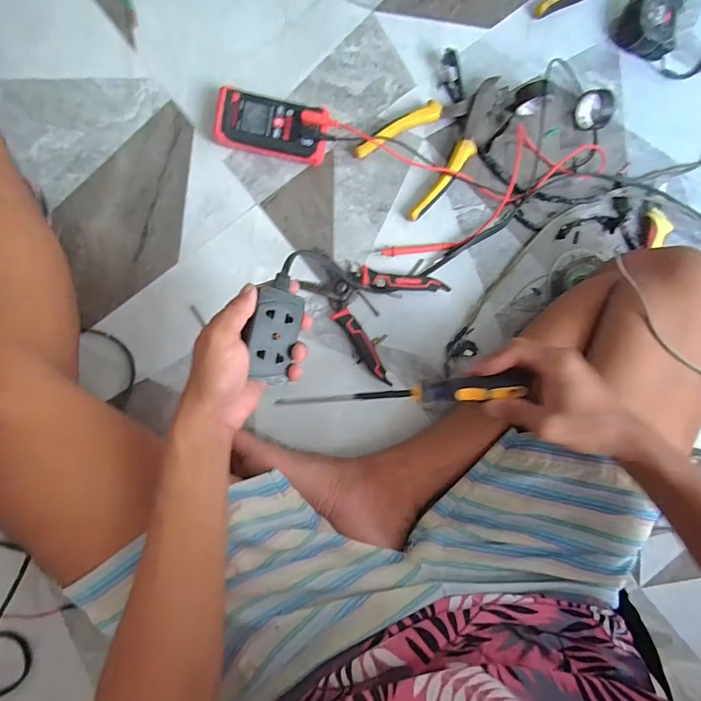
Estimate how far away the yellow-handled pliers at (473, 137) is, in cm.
50.5
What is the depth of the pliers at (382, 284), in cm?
48.8
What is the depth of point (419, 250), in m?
0.50
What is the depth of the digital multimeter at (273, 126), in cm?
47.7
